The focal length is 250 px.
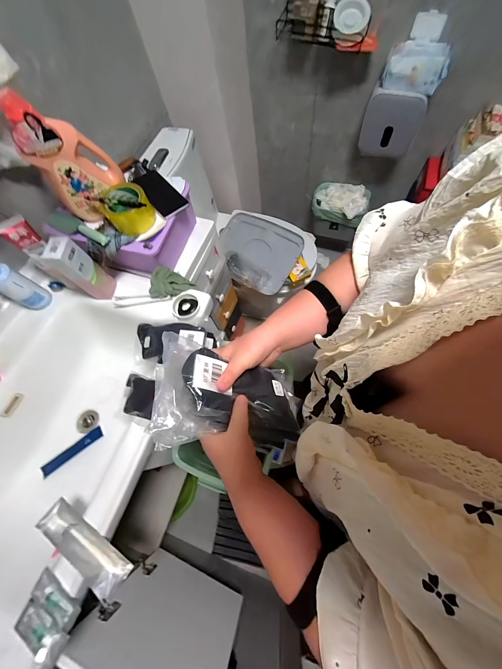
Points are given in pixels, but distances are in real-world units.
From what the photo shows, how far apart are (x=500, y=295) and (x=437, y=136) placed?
1337 millimetres

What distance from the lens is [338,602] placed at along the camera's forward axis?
23.1 cm

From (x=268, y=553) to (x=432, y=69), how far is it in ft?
4.363

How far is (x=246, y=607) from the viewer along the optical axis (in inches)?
32.30

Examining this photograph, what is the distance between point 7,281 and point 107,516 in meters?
0.550

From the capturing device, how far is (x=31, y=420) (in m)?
0.687

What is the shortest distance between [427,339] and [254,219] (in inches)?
40.32

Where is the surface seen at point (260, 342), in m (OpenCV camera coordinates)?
(0.018, 0.009, 0.351)

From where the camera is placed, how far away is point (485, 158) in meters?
0.165

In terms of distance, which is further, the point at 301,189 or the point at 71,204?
the point at 301,189

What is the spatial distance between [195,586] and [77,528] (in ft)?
1.742

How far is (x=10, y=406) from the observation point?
664 mm

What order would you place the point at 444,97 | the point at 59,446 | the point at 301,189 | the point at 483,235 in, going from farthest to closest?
the point at 301,189 > the point at 444,97 > the point at 59,446 > the point at 483,235

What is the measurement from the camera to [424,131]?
37.09 inches

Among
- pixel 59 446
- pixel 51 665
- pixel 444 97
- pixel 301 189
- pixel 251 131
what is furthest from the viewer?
pixel 301 189

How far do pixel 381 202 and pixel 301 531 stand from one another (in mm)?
1501

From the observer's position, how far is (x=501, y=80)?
762 mm

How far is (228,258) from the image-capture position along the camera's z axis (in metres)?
1.020

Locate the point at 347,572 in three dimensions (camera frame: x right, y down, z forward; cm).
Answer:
(9.7, 22.9, 24.3)

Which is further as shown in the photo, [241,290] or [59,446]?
[241,290]

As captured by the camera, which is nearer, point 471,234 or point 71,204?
point 471,234

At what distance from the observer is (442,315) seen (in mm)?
191

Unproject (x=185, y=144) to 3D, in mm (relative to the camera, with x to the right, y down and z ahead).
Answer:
(-246, -753, 984)
